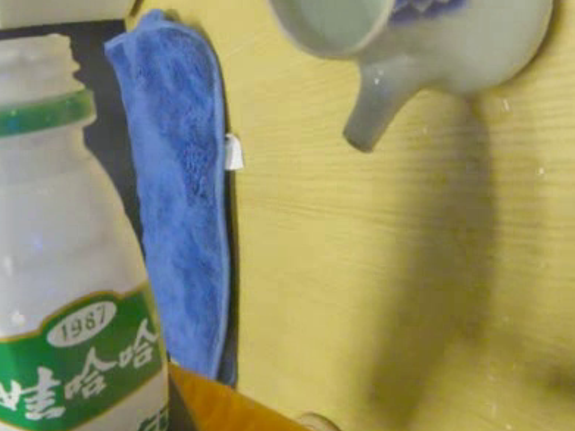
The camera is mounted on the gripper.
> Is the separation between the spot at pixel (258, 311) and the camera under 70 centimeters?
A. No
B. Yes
B
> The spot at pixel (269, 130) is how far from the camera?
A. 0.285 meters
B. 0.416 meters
A
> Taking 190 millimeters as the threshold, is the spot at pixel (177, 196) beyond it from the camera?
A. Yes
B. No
A
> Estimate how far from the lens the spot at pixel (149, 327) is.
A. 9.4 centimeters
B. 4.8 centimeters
A
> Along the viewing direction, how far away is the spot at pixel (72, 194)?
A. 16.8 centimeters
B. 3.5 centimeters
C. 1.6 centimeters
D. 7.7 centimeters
D
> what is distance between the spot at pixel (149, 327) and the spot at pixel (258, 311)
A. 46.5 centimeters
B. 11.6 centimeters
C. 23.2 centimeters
C
